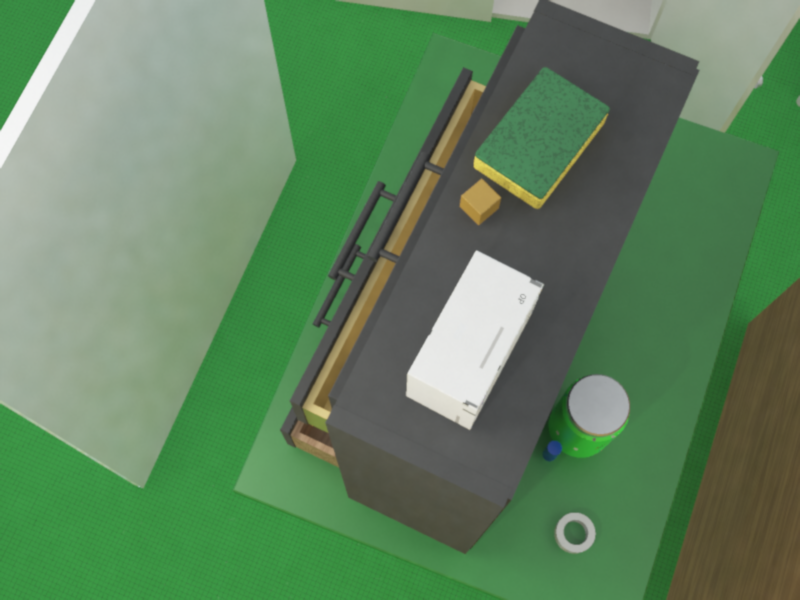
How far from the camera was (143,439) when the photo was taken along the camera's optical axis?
1922 millimetres

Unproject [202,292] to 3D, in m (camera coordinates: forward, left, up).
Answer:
(1.947, 0.372, 0.014)

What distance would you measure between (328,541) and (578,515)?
0.791 metres

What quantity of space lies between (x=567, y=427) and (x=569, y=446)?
66 mm

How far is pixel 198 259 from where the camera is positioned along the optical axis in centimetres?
185.3

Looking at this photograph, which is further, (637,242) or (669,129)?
(637,242)

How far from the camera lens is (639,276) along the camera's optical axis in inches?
57.24

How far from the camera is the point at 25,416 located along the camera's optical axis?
1399 millimetres

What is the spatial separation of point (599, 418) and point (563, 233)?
371mm

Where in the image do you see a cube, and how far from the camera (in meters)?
(480, 201), 0.931 meters

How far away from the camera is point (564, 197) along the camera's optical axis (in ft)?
3.151

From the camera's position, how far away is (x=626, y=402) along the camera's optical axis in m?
1.252

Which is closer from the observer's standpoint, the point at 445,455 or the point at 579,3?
the point at 445,455

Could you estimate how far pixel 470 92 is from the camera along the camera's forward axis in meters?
1.169

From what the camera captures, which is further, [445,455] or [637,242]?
[637,242]

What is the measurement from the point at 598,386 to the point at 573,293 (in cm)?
35.6

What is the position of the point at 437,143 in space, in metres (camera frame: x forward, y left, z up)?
(1.141, -0.041, 0.173)

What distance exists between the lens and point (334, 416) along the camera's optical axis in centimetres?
89.4

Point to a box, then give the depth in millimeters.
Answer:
(472, 339), 834 millimeters
